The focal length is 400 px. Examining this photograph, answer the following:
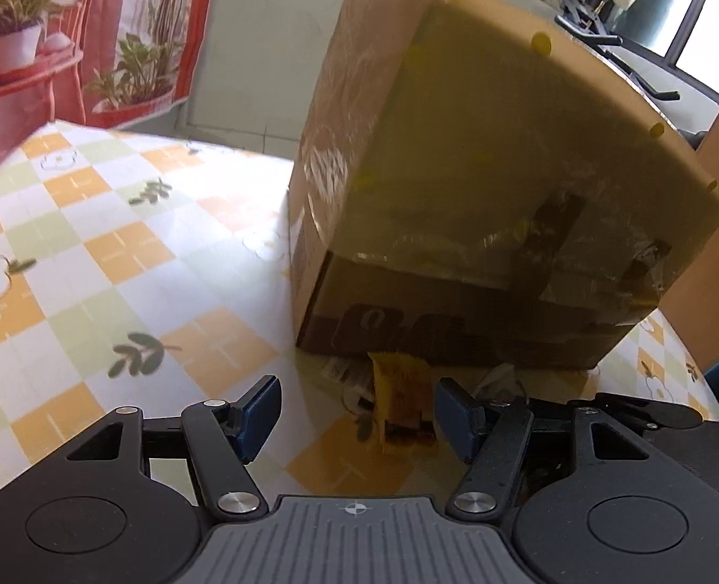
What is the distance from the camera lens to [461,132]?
155 millimetres

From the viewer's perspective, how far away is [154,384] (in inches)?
7.92

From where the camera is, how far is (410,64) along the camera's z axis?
13.3 centimetres

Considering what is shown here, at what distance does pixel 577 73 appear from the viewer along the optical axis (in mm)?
136

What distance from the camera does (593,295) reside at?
0.238 metres

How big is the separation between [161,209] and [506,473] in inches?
12.66

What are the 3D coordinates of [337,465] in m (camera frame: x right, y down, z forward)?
(-0.012, 0.096, 0.208)

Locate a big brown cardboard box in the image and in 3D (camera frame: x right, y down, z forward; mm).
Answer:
(472, 168), at (50, -55, 168)

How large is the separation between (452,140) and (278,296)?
0.171m

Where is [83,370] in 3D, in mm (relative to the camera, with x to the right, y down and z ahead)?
(-158, 45, 187)

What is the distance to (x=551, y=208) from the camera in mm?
188

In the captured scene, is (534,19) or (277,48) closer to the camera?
(534,19)

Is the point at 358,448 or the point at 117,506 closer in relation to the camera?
the point at 117,506

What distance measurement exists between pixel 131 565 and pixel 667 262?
1.102 feet

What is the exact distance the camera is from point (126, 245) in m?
0.262

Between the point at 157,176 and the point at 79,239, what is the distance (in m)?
0.111

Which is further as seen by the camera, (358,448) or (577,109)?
(358,448)

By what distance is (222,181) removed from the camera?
360 millimetres
